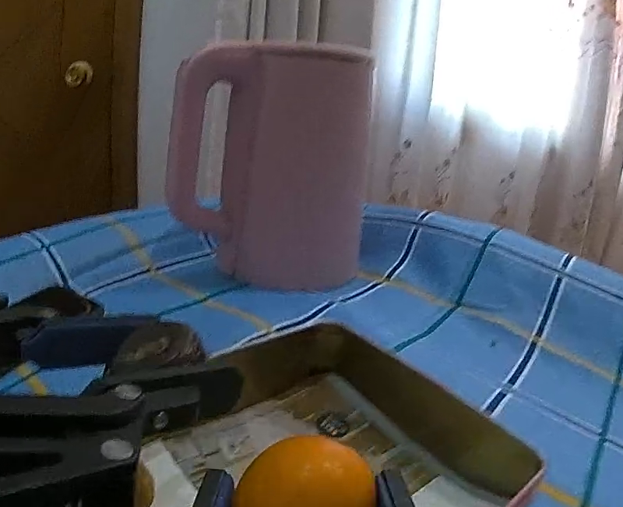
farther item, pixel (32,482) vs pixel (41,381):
Pixel (41,381)
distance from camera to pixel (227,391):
146 mm
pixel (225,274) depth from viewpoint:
434 mm
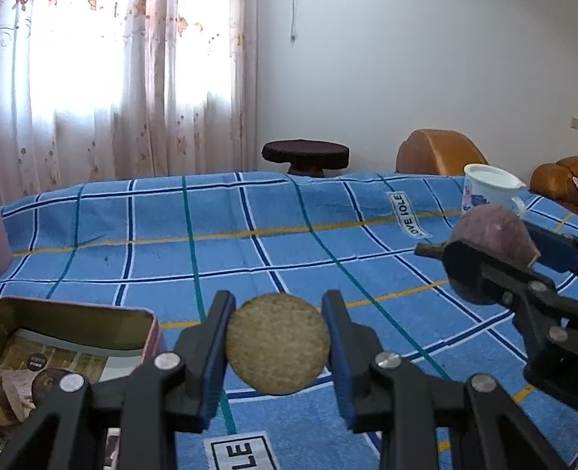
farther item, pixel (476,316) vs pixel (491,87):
Pixel (491,87)
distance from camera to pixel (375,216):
459 mm
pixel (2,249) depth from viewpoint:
289 mm
